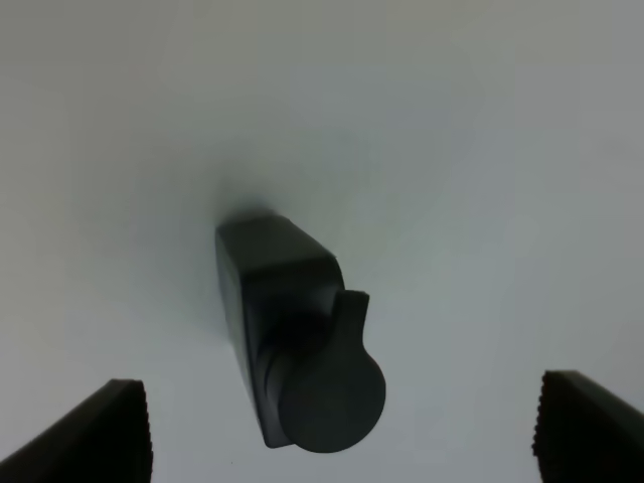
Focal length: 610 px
The spot at (253, 266) and the spot at (134, 304): which of them is farther from the lens? Answer in JSON.
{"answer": "spot at (134, 304)"}

Which has the larger distance to the camera, the spot at (48, 332) or the spot at (597, 292)? Answer in JSON.
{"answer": "spot at (597, 292)"}

What's the straight distance from the spot at (253, 266) over to the spot at (134, 304), in cm? Answer in JSON.
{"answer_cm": 10.5}

What depth does the camera see the spot at (12, 412) at, in cm? Answer in JSON.
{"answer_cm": 27.9}

Say the depth of the spot at (258, 100). (Unit: cm) Answer in JSON.
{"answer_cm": 27.7}

Tell me the distance from the viewpoint to the spot at (430, 403). (Unit: cm) Answer in JSON.
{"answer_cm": 33.9}

